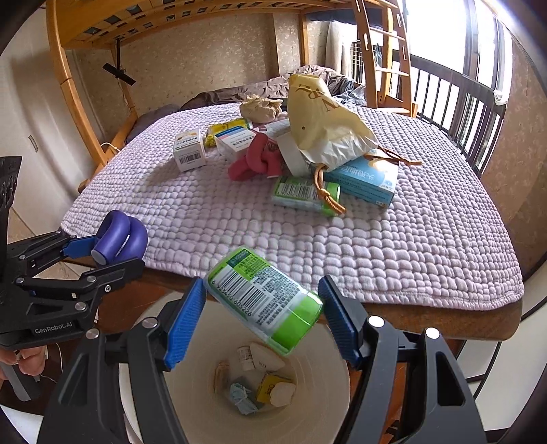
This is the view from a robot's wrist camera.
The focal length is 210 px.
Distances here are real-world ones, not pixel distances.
Q: What is the distance between point <225, 233> and point <212, 67>, measured point to point? Answer in a sentence.
A: Point <212, 67> lies at a distance from point <225, 233> of about 2.505 m.
Q: What is the distance between point <138, 76> and point <205, 190>, measured point to point? Answer in a sentence.
A: Point <205, 190> lies at a distance from point <138, 76> of about 2.443 m.
Q: What is the distance between point <281, 303> and point <359, 237>, measured point to point? Answer in a sentence.
A: Point <359, 237> lies at a distance from point <281, 303> of about 0.108 m.
Q: I want to know how far point <281, 303> is from the camera. Answer in a sentence.
A: Along the camera's viewing axis, point <281, 303> is 0.103 m out.
Q: How far is point <390, 303> from where the picture was taken? Answer in a sentence.
A: From the lens, point <390, 303> is about 0.137 m away.
Q: Which sits in front relative to the camera, point <212, 67> or point <205, 190>? Answer in a sentence.
A: Between point <205, 190> and point <212, 67>, the nearer to the camera turns out to be point <205, 190>.
